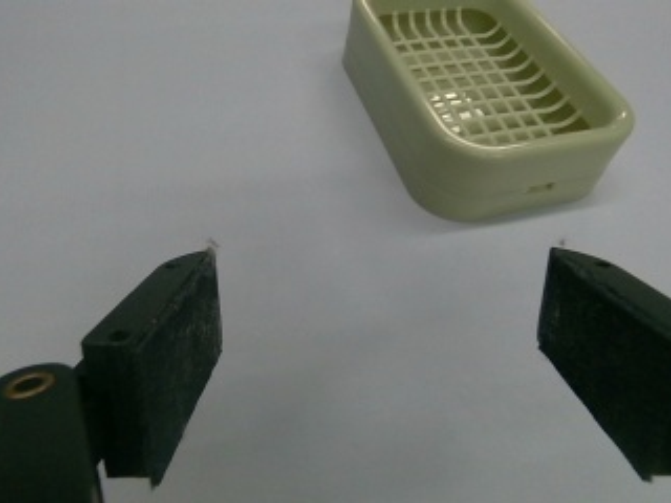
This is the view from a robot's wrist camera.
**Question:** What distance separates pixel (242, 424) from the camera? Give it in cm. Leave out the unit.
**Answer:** 12.8

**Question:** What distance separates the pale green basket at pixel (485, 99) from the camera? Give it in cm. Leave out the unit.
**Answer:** 19.5

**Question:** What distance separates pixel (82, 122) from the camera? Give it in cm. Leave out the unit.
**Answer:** 19.1

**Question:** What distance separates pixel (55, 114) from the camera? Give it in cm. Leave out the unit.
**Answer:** 19.3

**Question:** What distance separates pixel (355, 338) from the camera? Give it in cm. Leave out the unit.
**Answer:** 14.6

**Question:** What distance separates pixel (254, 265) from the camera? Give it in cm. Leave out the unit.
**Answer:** 15.8

